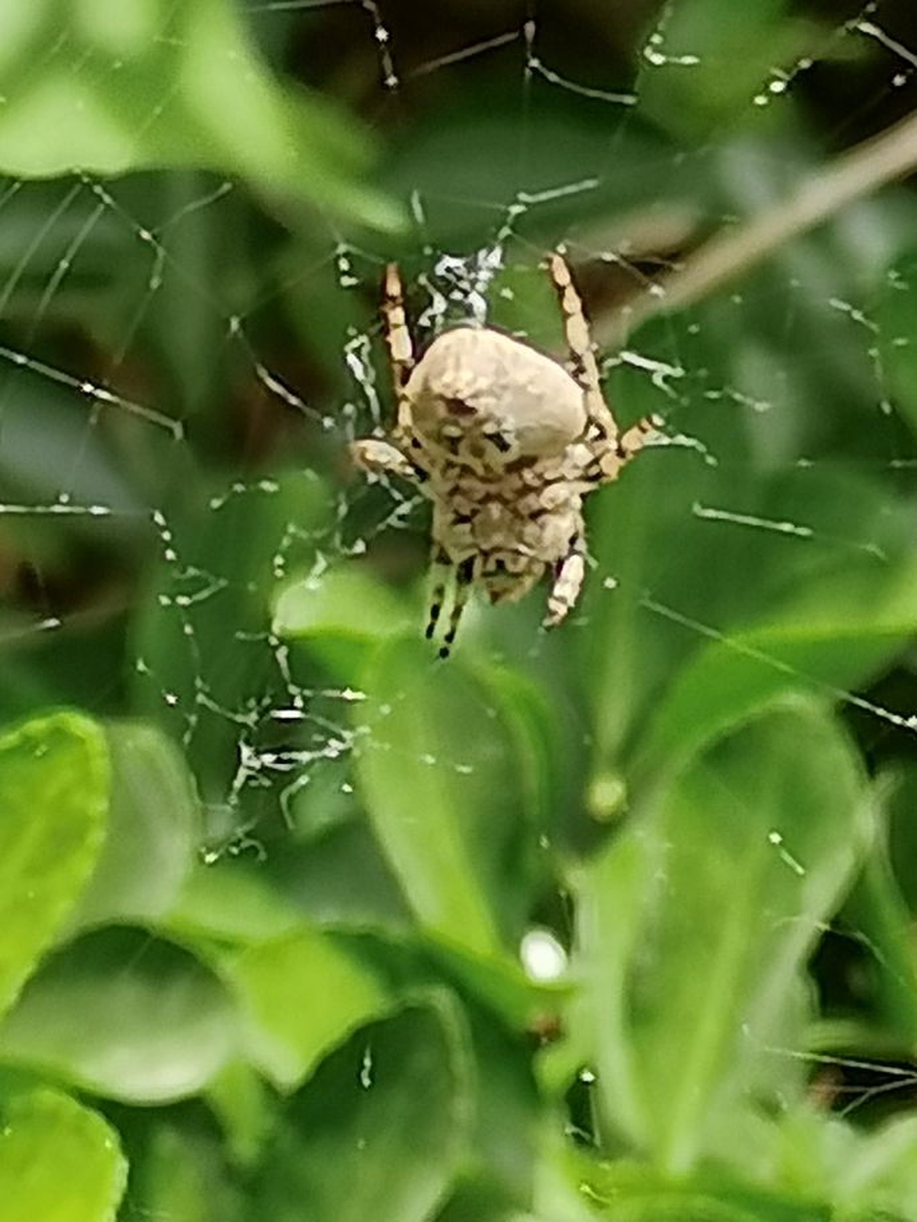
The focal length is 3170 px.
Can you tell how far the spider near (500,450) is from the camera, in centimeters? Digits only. 14.1
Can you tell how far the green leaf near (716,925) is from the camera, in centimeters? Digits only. 12.4
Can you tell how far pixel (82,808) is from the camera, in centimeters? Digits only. 11.3
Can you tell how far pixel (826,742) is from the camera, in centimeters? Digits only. 12.4
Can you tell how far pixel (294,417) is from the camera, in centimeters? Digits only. 16.1
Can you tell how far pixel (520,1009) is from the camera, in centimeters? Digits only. 11.9
